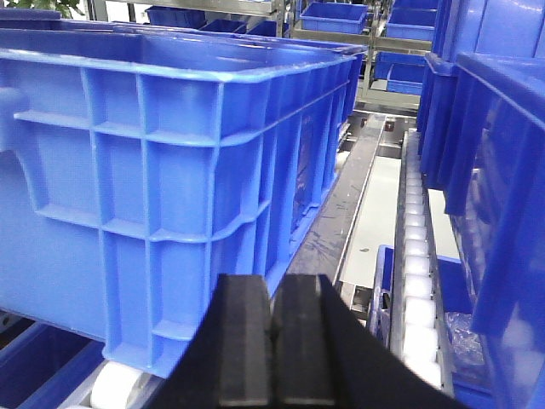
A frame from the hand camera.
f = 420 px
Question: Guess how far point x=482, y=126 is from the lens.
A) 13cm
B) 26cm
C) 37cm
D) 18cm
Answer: C

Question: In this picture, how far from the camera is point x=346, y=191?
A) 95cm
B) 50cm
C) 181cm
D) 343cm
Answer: B

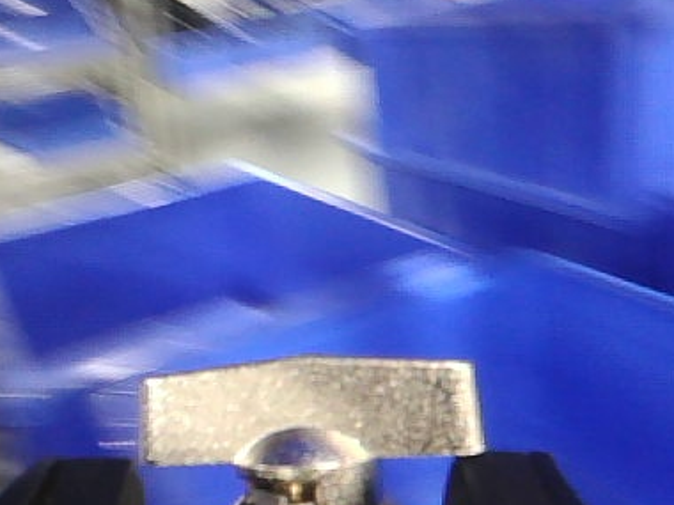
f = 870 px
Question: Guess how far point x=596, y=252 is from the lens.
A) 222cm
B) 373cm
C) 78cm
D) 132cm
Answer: C

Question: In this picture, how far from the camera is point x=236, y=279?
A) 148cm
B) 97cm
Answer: B

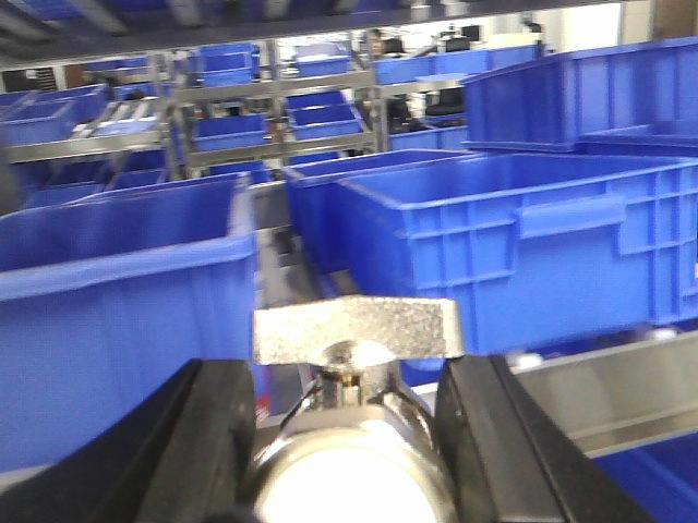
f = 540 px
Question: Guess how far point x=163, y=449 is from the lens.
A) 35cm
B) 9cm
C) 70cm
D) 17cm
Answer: B

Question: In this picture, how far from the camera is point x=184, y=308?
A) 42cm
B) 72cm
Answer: A

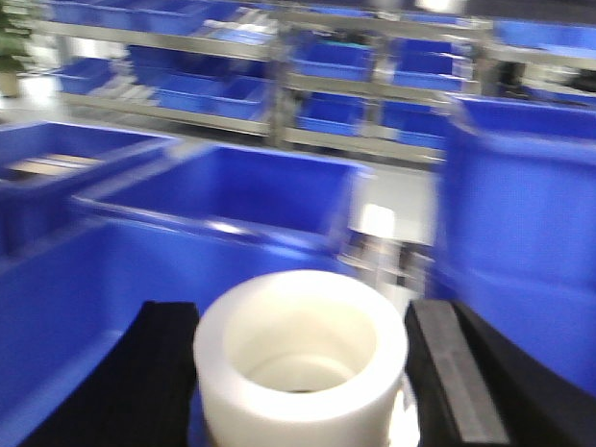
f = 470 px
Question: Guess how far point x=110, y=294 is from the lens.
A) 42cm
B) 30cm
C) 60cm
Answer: C

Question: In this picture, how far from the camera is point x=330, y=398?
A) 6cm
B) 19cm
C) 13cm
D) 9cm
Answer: D

